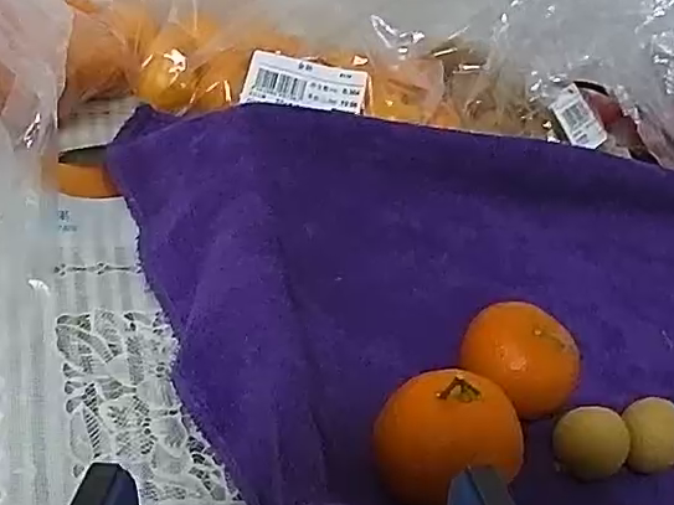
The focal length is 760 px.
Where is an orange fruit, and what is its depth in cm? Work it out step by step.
Position in the image: (446, 421)
Opposite edges: (377, 465), (512, 406)
Size in the image = √((512 - 377)² + (465 - 406)²) = 147 px
Physical size ≈ 4.2 cm
Distance from the camera = focal length · physical size / size in the image = 760 · 4.2 / 147 = 21.7 cm
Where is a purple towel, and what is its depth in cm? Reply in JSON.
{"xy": [322, 258], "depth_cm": 28.6}
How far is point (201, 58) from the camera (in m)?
0.36
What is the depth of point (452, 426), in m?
0.20
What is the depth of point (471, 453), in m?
0.20
